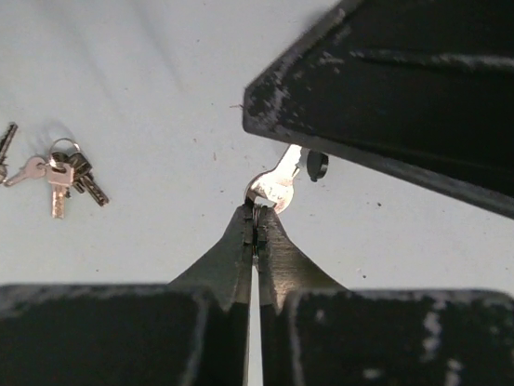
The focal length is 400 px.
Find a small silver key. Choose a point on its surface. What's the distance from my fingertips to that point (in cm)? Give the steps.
Where the fingertips would meet: pixel (258, 219), depth ≈ 14.9 cm
Small silver key: pixel (58, 176), depth ≈ 26.6 cm
Ahead = object depth - fingertip depth = 26.6 - 14.9 = 11.7 cm
Right of the fingertips ≈ -13.5 cm
Down from the fingertips ≈ -1.3 cm
Straight-line distance = √(ahead² + right² + down²) = √(11.7² + (-13.5)² + (-1.3)²) = 17.9 cm
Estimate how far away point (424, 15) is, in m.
0.077
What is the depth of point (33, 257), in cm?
27.5
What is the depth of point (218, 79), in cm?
27.7
